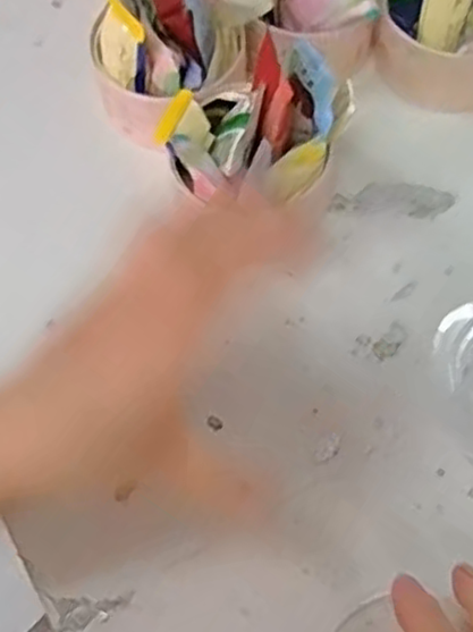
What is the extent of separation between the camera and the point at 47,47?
0.495 meters

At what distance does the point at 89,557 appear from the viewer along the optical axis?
35.2 cm

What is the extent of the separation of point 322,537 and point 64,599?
0.402 feet

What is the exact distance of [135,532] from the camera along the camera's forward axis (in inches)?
14.02

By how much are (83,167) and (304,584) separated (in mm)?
266

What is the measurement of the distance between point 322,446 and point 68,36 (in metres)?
0.303

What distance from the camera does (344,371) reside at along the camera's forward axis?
389mm

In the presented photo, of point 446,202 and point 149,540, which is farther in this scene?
point 446,202

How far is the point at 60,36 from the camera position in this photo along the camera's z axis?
1.635ft

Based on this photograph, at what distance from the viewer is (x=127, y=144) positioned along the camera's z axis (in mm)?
453

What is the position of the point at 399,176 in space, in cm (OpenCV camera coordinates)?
(9.2, -7.7, 43.6)

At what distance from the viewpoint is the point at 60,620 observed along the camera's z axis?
1.116ft

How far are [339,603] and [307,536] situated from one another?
3.4 centimetres

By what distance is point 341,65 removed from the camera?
460 millimetres

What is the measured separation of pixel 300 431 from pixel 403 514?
2.53 inches

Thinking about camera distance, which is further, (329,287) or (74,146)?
(74,146)

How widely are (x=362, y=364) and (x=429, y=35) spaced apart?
0.603ft

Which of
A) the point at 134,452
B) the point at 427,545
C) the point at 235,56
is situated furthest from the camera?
the point at 235,56

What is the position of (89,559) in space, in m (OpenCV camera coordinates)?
(-0.069, 0.114, 0.351)

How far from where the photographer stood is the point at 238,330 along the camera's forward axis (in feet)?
1.311

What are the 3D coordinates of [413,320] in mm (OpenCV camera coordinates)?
(93, 3, 398)

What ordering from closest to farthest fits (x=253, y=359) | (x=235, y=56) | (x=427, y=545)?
(x=427, y=545)
(x=253, y=359)
(x=235, y=56)

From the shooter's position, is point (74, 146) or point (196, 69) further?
point (74, 146)
